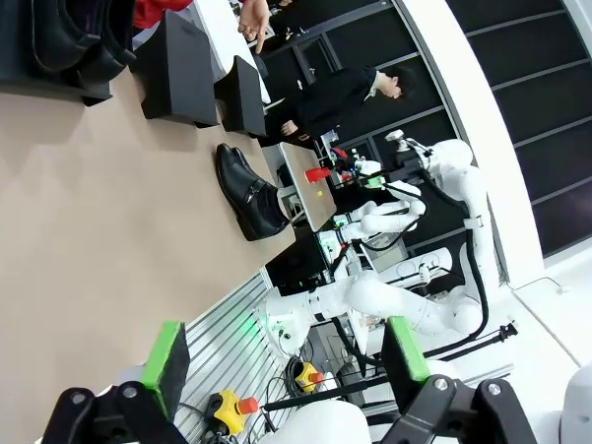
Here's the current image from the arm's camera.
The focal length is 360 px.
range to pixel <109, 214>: 48.5 cm
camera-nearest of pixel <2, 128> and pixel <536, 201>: pixel <2, 128>
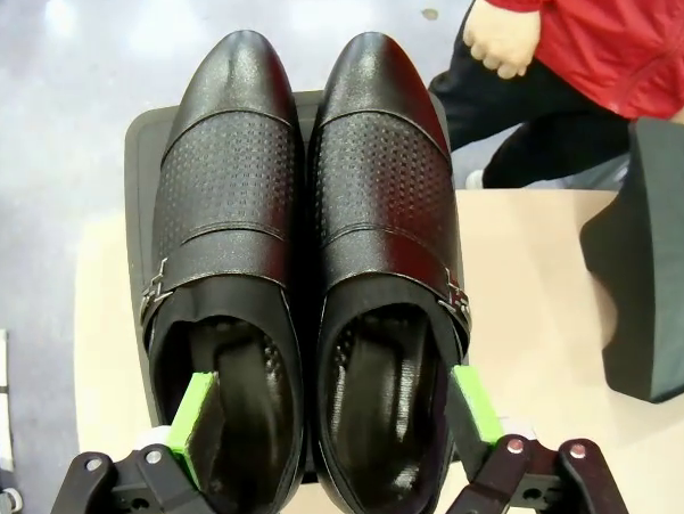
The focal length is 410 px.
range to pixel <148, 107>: 142.5 cm
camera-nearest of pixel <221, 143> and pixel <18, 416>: pixel <221, 143>
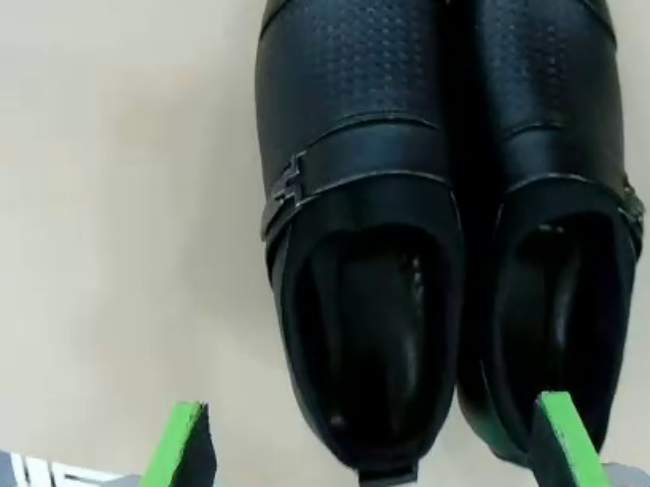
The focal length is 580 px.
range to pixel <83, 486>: 47.2 cm
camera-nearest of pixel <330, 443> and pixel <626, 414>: pixel <330, 443>
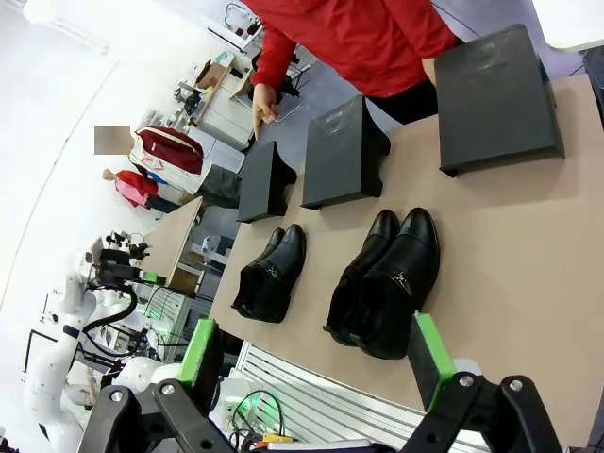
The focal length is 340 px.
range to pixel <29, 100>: 370.5 cm
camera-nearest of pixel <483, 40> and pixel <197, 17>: pixel <483, 40>
